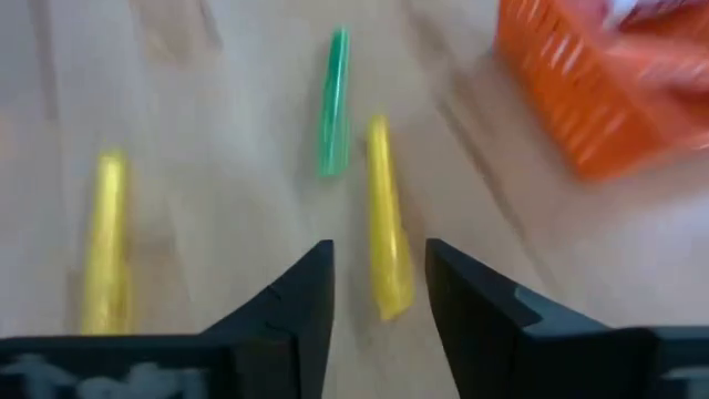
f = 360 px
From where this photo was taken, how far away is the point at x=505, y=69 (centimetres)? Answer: Its depth is about 18.1 centimetres.
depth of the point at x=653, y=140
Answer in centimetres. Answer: 11.0 centimetres from the camera.
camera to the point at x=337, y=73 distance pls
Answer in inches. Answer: 7.0 inches or so.
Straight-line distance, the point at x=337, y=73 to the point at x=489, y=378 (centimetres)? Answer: Looks like 14.9 centimetres.
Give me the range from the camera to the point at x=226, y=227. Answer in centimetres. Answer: 15.4 centimetres, roughly.
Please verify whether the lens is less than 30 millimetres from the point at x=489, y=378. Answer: Nope
